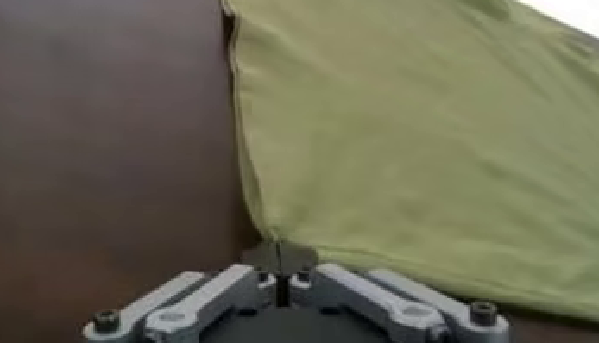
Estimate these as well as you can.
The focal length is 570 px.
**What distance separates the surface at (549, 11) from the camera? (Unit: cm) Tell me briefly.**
Measured from the camera, the surface at (549, 11) is 101.2 cm away.

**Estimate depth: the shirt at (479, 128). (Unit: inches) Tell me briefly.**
The shirt at (479, 128) sits 16.6 in from the camera.

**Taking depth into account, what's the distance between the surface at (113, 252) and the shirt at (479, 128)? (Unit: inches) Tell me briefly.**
The shirt at (479, 128) lies at a distance from the surface at (113, 252) of about 11.8 in.

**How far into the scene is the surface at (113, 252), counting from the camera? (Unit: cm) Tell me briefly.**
From the lens, the surface at (113, 252) is about 20.7 cm away.

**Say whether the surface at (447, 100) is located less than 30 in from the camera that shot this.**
Yes.

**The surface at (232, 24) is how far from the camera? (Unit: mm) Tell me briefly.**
Along the camera's viewing axis, the surface at (232, 24) is 363 mm out.

